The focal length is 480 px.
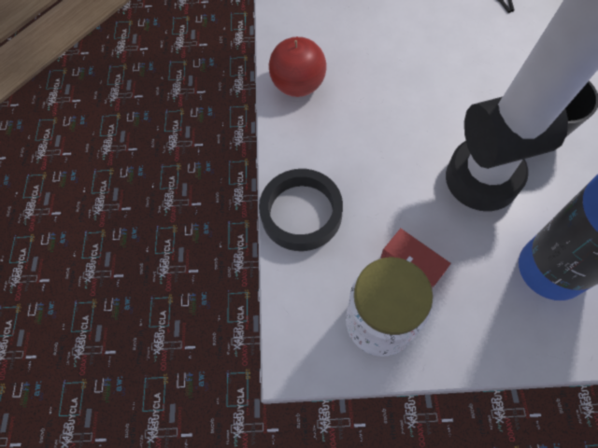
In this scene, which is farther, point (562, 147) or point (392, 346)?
point (562, 147)

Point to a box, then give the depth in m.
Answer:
(417,255), 0.531 m

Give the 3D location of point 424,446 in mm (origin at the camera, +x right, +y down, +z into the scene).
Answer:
(269, 478, 1036)

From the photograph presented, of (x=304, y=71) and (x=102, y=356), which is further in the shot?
(x=102, y=356)

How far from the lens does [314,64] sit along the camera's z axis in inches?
23.95

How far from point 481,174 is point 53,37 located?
153.8 cm

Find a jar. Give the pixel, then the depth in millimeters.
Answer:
(388, 306), 422 millimeters

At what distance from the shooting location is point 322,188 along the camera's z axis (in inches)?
23.06

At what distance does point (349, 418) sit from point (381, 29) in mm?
800

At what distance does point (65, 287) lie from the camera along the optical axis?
4.014 ft

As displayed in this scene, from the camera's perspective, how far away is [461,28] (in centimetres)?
70.1

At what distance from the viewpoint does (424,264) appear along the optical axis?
52.6 cm

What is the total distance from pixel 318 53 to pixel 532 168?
0.996 feet

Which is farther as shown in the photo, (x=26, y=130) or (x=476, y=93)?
(x=26, y=130)

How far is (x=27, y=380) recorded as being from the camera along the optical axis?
1.131 m

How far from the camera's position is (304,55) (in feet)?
1.979

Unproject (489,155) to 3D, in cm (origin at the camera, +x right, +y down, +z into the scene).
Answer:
(19.1, -6.9, 48.6)

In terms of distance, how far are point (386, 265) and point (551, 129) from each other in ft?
0.697

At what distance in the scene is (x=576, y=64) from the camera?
14.44 inches
